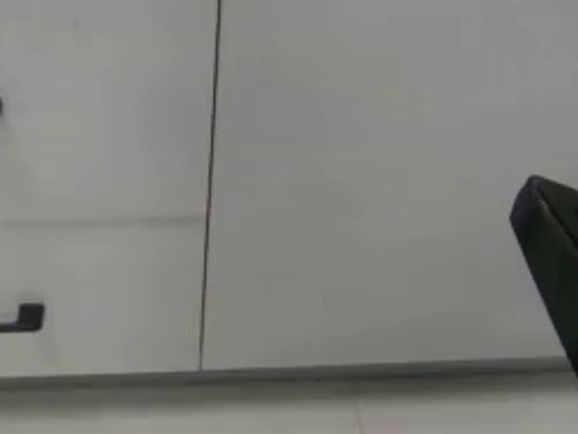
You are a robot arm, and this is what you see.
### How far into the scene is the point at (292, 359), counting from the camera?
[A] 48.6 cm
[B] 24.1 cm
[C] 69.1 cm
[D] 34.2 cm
[C]

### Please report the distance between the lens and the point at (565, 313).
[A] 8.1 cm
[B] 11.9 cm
[B]

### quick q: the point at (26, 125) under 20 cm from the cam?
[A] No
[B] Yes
[A]

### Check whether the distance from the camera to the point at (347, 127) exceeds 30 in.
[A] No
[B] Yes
[A]

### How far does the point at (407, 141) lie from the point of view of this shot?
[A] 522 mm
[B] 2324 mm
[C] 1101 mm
[A]

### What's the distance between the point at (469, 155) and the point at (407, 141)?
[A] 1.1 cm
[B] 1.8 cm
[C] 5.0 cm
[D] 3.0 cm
[C]

